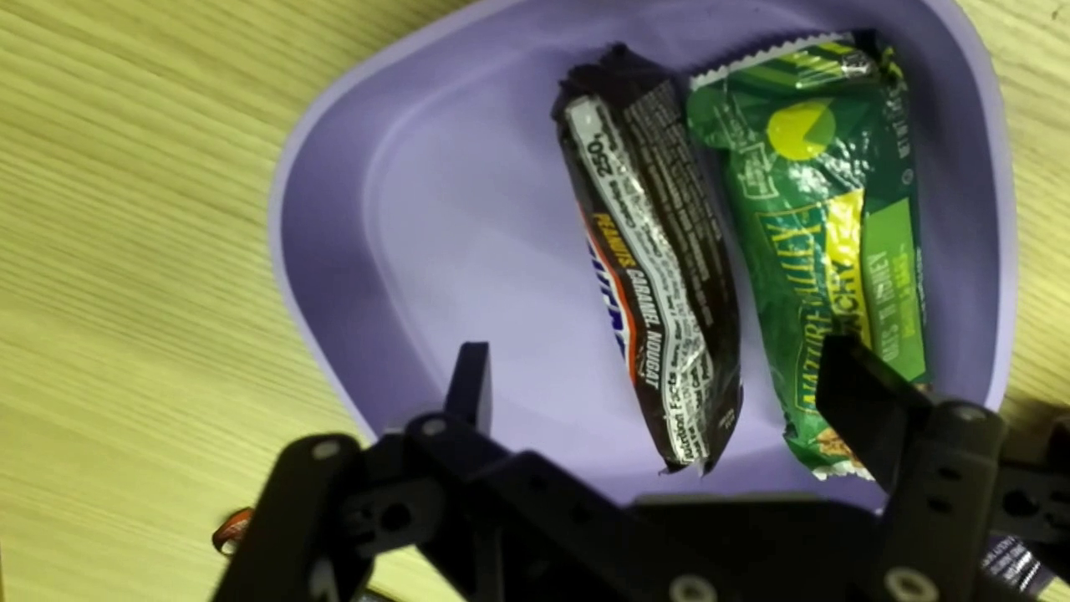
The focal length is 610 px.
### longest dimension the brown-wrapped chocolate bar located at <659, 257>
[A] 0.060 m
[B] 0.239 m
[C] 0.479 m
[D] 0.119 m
[D]

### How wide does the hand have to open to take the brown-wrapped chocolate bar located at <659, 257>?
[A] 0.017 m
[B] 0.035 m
[B]

